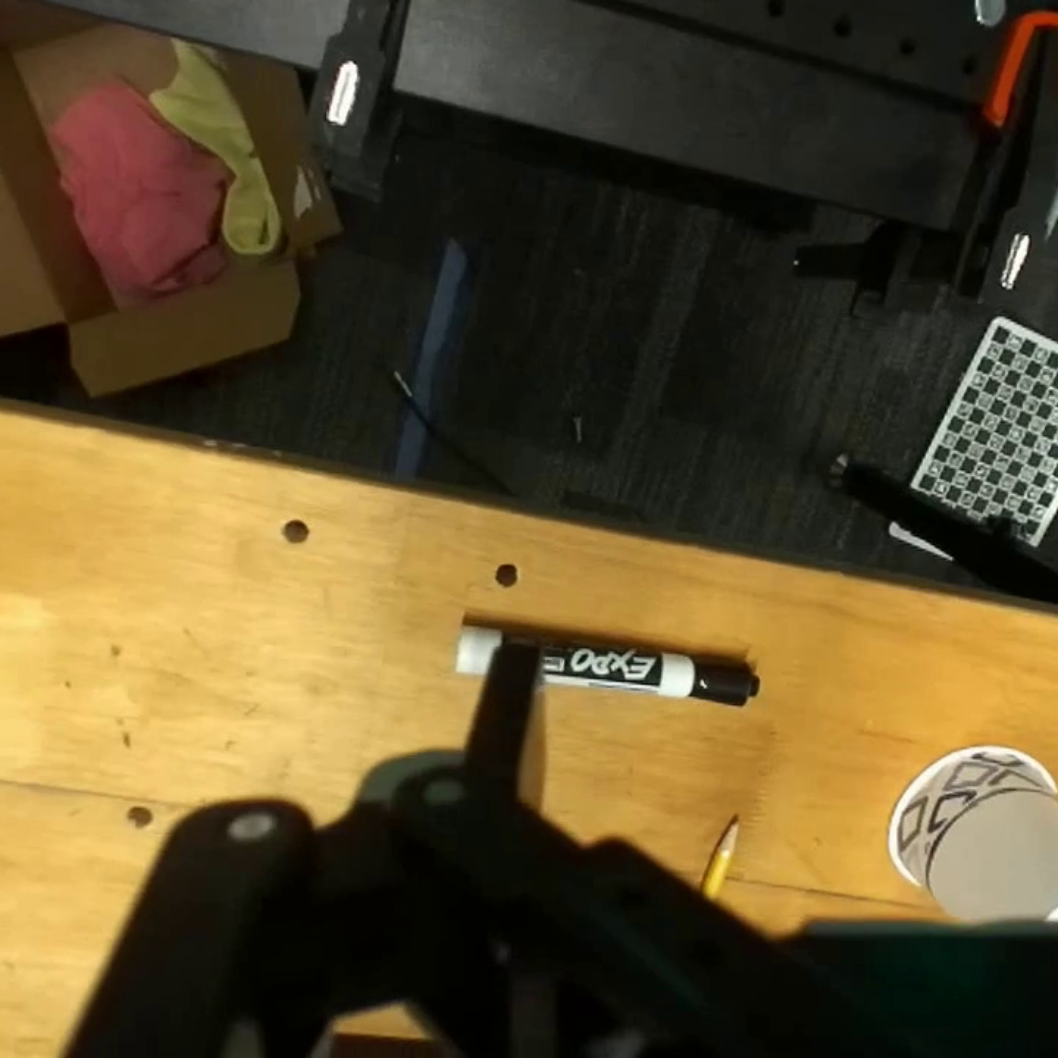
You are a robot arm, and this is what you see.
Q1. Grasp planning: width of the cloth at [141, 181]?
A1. about 14.4 cm

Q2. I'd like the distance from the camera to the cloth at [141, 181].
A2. about 104.6 cm

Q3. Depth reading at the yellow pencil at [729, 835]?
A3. about 45.8 cm

